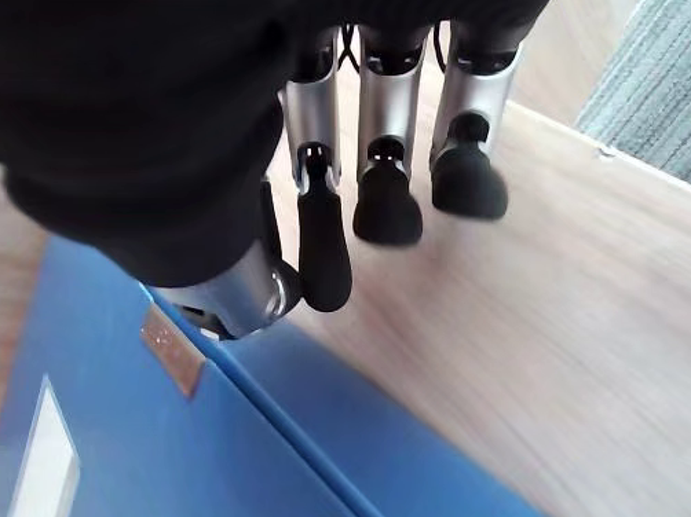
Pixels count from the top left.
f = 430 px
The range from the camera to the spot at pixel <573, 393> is 9.5 centimeters.
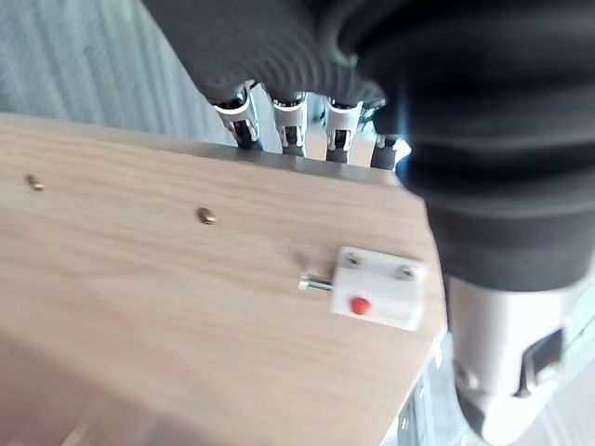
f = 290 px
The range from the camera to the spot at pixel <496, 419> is 8.2 centimeters.
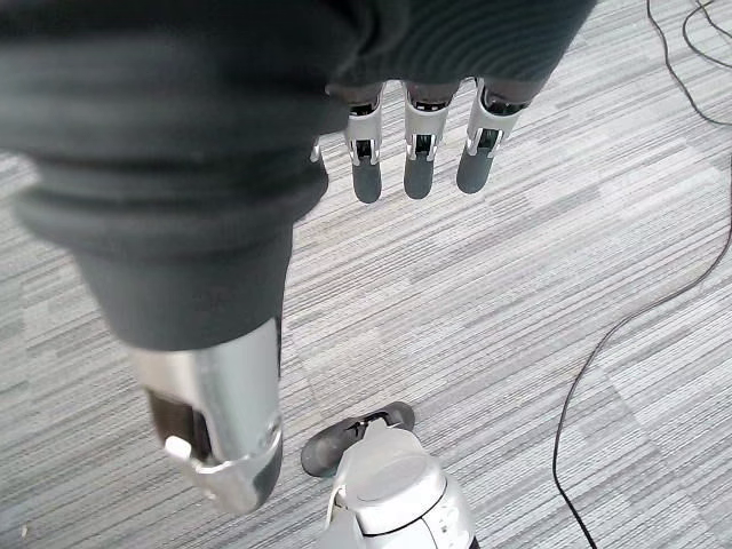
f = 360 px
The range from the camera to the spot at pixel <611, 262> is 62.6 centimeters.
